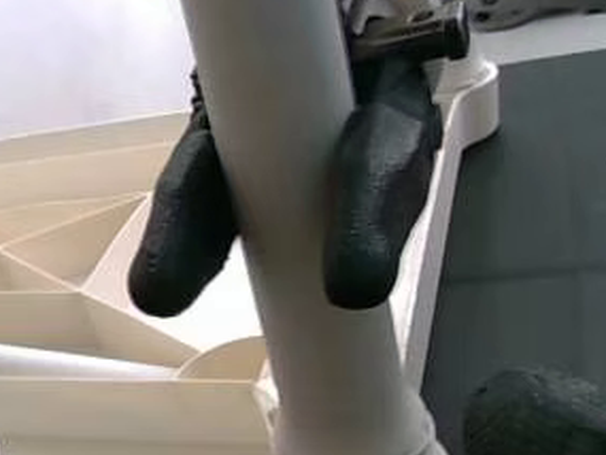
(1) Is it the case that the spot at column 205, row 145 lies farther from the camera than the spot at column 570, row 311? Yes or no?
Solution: No
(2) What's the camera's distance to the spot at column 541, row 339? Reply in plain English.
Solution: The camera is separated from the spot at column 541, row 339 by 40 cm.
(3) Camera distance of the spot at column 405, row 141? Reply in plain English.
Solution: Looking through the camera, the spot at column 405, row 141 is about 21 cm away.
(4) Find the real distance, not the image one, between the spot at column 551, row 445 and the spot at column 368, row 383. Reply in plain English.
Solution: The direct distance between the spot at column 551, row 445 and the spot at column 368, row 383 works out to 15 cm.
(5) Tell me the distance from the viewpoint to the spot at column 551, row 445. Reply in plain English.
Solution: Along the camera's viewing axis, the spot at column 551, row 445 is 8 cm out.
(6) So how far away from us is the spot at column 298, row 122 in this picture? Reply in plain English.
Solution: The z-distance from the camera to the spot at column 298, row 122 is 20 cm.
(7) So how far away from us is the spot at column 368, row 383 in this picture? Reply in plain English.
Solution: Seen from the camera, the spot at column 368, row 383 lies at a depth of 23 cm.
